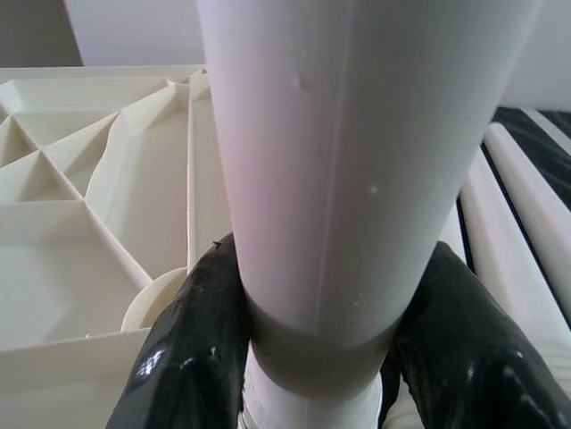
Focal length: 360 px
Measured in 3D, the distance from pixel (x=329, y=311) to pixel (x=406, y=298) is 0.6 in.
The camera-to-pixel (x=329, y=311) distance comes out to 2.3 in.
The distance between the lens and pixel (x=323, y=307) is 2.3 in.
